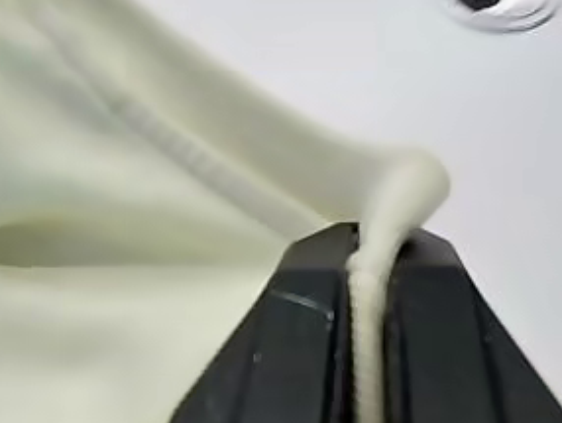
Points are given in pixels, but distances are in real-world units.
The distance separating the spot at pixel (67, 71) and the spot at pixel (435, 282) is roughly 11.0 cm.
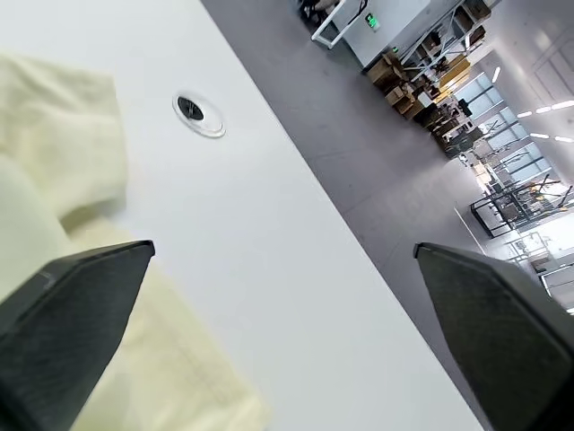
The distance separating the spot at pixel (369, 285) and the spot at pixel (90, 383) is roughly 33.4 cm.
